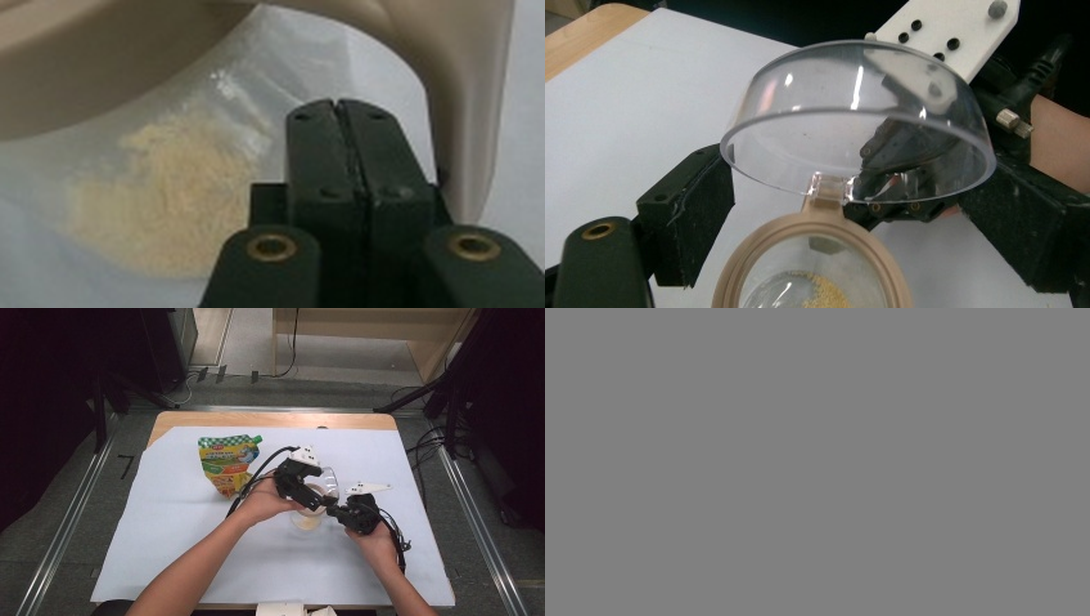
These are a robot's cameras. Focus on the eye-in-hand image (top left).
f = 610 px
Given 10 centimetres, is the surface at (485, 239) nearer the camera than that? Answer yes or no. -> Yes.
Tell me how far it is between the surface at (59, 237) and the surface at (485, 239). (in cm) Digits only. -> 11.4
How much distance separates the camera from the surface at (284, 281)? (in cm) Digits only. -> 6.4
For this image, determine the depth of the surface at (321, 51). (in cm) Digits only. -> 15.4
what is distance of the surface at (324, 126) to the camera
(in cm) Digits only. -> 9.6
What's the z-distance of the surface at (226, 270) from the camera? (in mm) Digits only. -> 66
